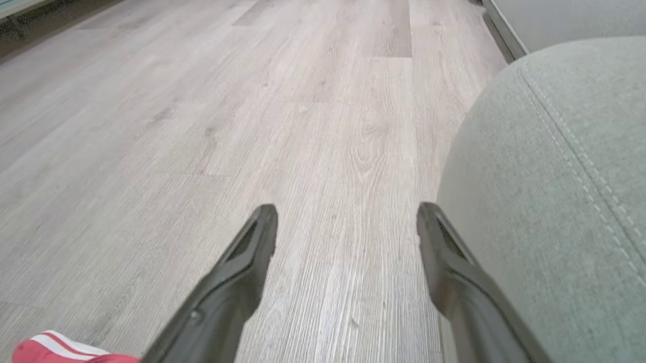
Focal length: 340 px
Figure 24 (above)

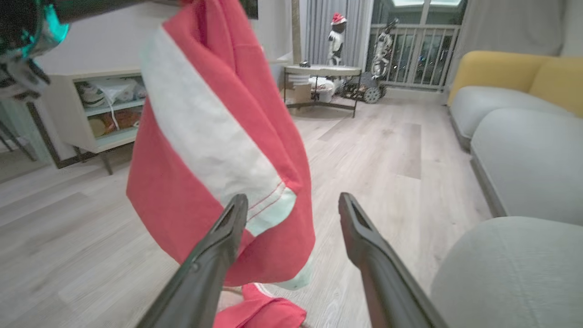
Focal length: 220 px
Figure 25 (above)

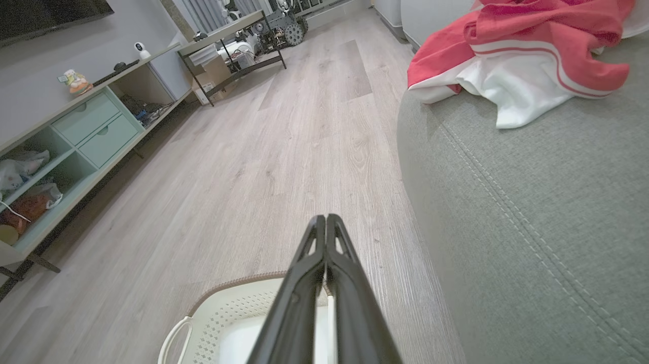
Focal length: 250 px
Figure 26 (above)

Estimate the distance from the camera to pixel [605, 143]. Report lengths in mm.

199 millimeters

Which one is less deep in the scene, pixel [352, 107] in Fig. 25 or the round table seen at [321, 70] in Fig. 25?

the round table seen at [321, 70] in Fig. 25

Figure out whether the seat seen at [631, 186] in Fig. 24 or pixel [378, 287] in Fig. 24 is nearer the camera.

the seat seen at [631, 186] in Fig. 24

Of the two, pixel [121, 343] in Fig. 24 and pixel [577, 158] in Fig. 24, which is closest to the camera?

pixel [577, 158] in Fig. 24

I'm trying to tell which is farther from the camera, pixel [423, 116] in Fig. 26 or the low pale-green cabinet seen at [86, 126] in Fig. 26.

the low pale-green cabinet seen at [86, 126] in Fig. 26

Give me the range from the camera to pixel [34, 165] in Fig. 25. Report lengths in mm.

1391 millimeters

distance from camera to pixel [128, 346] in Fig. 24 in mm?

497 millimeters

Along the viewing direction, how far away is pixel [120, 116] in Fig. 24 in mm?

966 millimeters

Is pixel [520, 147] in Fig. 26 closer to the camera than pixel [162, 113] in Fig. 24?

yep

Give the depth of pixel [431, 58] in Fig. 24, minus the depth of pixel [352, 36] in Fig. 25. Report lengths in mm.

-2287 millimeters

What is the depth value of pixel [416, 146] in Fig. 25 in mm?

1699 millimeters

